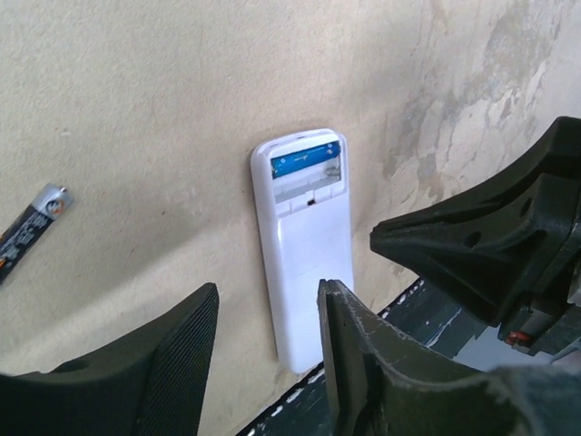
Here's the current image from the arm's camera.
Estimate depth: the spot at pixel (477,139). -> Roughly 32.5 cm.
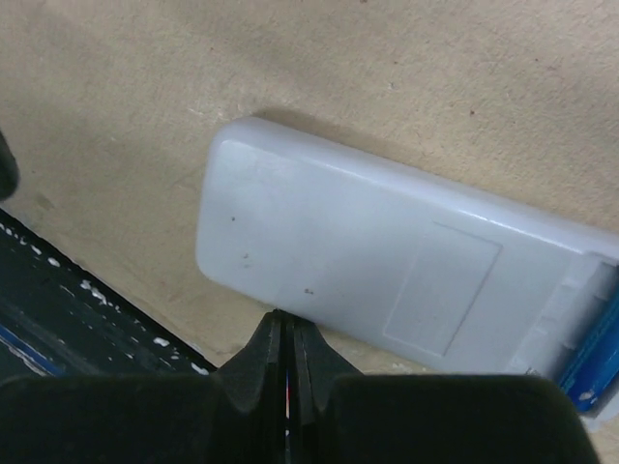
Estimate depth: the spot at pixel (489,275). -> Roughly 10.8 cm.
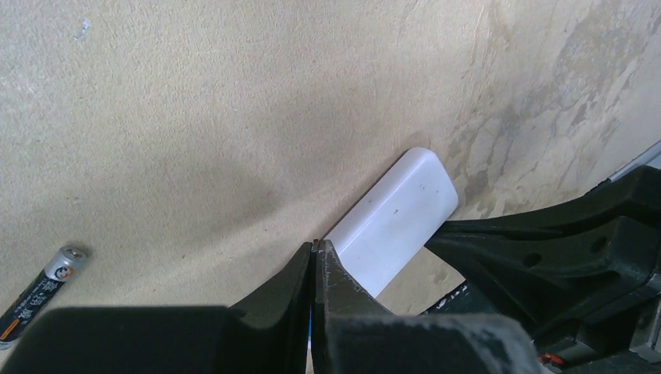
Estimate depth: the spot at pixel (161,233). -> Roughly 14.6 cm.
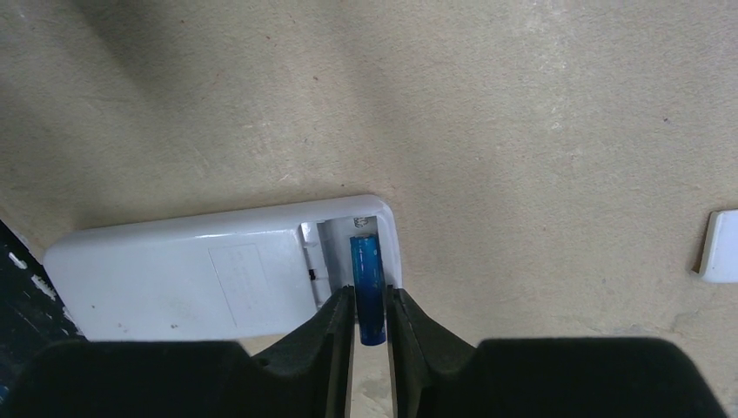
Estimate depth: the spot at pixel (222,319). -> Roughly 15.2 cm.
